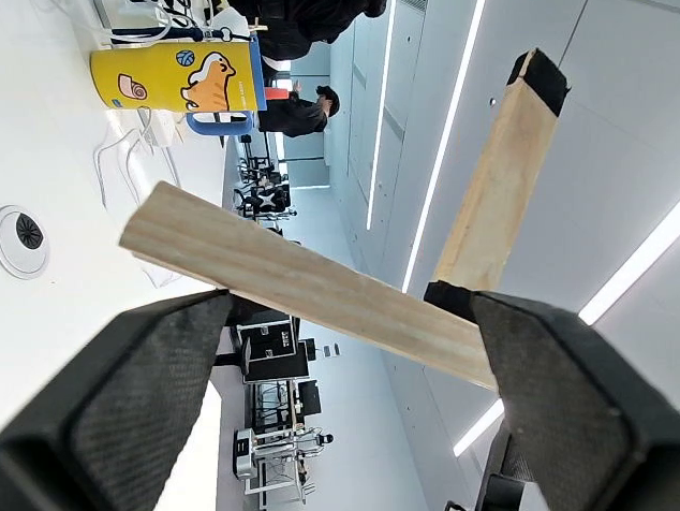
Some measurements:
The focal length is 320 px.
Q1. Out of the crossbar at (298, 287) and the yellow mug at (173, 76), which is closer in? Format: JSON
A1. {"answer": "crossbar"}

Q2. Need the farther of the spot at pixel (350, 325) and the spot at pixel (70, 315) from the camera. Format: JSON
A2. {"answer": "spot at pixel (70, 315)"}

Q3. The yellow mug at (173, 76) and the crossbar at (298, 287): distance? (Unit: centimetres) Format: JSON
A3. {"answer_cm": 46.7}

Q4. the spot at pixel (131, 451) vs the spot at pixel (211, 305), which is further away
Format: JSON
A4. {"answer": "spot at pixel (211, 305)"}

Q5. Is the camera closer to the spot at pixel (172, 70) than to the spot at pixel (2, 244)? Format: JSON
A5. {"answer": false}

